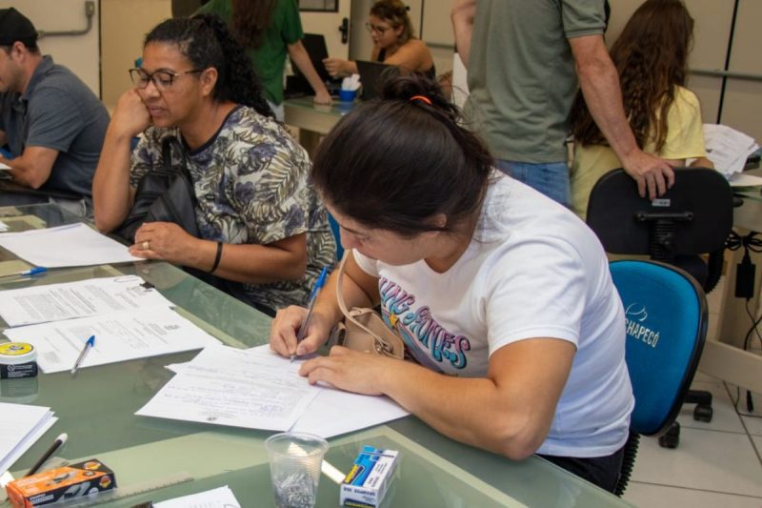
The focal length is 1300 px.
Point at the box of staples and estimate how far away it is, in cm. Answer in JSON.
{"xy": [61, 484], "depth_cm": 137.2}
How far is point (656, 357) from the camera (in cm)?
180.6
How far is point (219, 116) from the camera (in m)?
2.299
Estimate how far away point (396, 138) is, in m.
1.522
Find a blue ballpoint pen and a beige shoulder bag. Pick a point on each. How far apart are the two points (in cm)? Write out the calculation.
Blue ballpoint pen: at (310, 307), depth ≈ 178.8 cm
Beige shoulder bag: at (367, 327), depth ≈ 177.8 cm
Difference across the image ≈ 8.2 cm
Depth difference = 178.8 - 177.8 = 1.0 cm
Total distance = √(difference across the image² + depth difference²) = √(8.2² + 1.0²) = 8.3 cm
